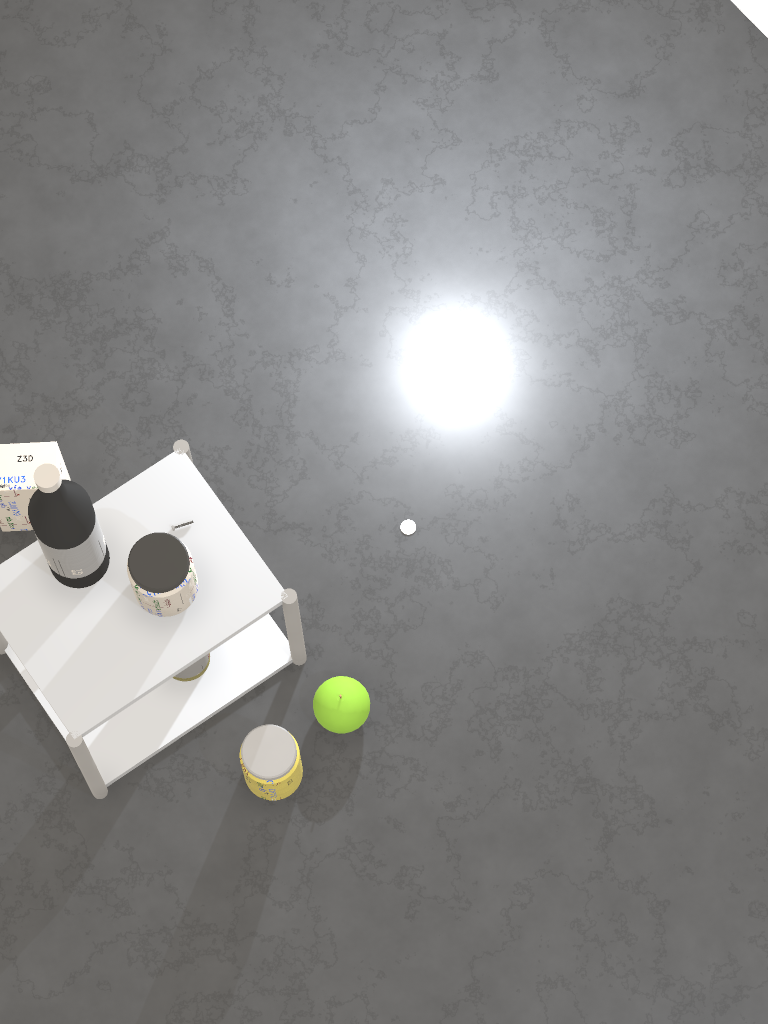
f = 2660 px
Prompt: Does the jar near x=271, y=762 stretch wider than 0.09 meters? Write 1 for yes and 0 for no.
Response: 0

